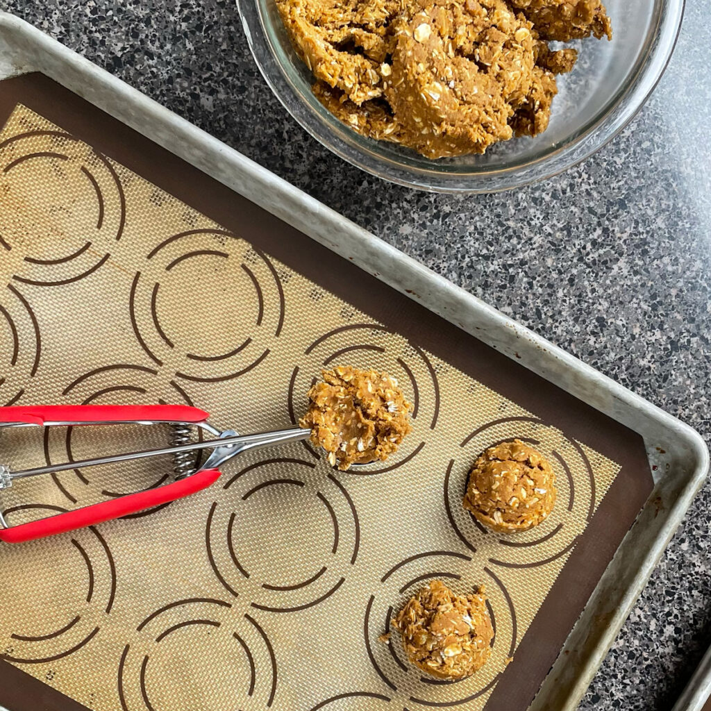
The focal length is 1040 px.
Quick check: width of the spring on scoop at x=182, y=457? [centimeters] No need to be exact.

roughly 1 cm

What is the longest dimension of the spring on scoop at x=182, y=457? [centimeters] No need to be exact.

roughly 2 cm

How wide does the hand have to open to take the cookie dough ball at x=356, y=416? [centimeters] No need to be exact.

roughly 4 cm

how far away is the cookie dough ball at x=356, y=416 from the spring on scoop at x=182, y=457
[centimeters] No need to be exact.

roughly 8 cm

